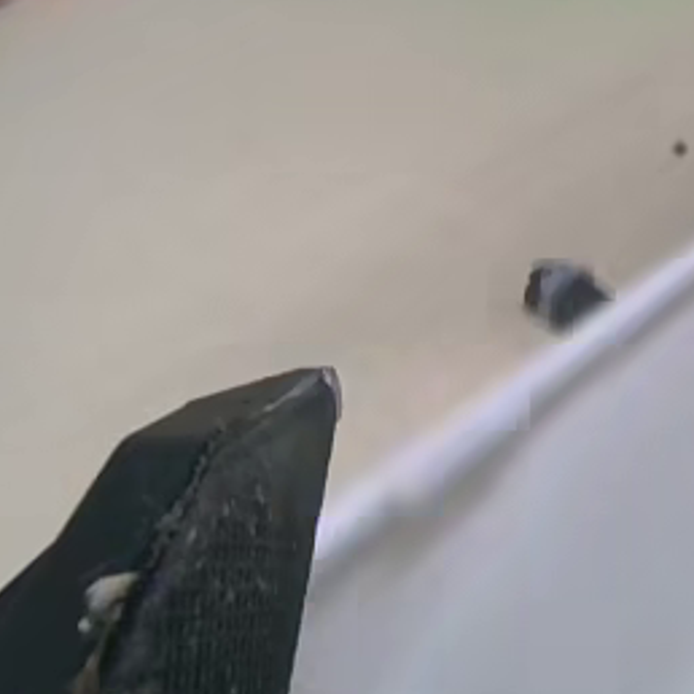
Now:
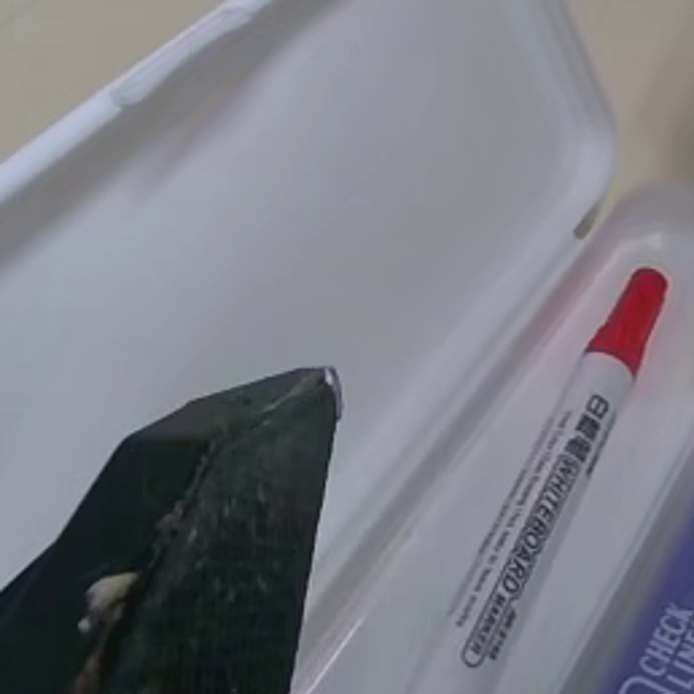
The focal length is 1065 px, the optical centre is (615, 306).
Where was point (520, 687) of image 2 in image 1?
out of view
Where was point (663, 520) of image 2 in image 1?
out of view
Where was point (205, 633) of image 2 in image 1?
on the gripper
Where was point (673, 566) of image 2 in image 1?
out of view
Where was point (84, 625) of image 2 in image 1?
on the gripper
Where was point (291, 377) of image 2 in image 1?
on the gripper
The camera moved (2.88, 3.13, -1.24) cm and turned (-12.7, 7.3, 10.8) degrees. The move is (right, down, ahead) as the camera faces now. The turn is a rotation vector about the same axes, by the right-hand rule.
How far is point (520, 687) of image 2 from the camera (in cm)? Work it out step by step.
Same point in image 1: out of view, so can't triangulate
Estimated depth ~ 19.8 cm
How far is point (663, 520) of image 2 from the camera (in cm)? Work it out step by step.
Same point in image 1: out of view, so can't triangulate
Estimated depth ~ 21.6 cm
